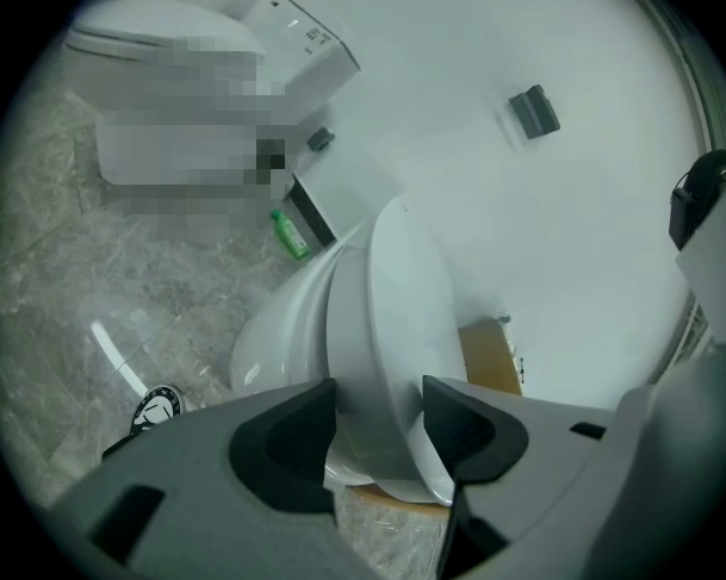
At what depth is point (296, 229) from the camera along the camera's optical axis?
73.9cm

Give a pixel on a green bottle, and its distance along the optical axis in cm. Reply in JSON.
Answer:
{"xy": [289, 234], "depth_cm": 70.2}

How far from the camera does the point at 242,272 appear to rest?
540 millimetres

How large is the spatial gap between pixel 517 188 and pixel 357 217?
2.203 feet

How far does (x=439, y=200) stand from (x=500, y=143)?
32.4 cm

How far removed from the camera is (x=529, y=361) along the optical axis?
2.728ft

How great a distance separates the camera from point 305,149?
26.55 inches

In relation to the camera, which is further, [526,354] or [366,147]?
[526,354]

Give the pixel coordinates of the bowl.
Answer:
(274, 337)

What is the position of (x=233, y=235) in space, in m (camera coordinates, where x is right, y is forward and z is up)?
(-0.451, 0.544, 0.189)

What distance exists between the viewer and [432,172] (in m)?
0.58

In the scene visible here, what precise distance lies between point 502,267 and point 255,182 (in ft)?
3.78

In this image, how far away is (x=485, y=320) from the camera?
807mm

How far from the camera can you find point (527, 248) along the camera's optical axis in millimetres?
577

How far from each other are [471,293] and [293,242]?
0.83 m

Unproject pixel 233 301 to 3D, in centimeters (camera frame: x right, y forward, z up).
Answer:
(-39.5, 48.8, -3.5)

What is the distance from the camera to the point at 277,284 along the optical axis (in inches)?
24.88

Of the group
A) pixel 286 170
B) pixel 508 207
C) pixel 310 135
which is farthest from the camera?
pixel 286 170
